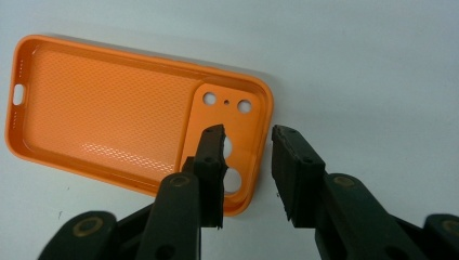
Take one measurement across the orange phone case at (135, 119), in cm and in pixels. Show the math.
True size: about 7.7 cm
Edges: (121, 185), (149, 56)
Size in pixels = sqrt((149 - 121)^2 + (185 - 56)^2) = 132 px
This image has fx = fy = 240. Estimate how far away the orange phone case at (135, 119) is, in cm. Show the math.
Depth = focal length * true size / size in pixels = 240 * 7.7 / 132 = 14.0 cm
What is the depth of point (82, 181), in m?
0.149
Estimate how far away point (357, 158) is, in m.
0.129
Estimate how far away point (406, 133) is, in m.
0.125
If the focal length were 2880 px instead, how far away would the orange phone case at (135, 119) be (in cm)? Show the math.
Depth = focal length * true size / size in pixels = 2880 * 7.7 / 132 = 168.0 cm
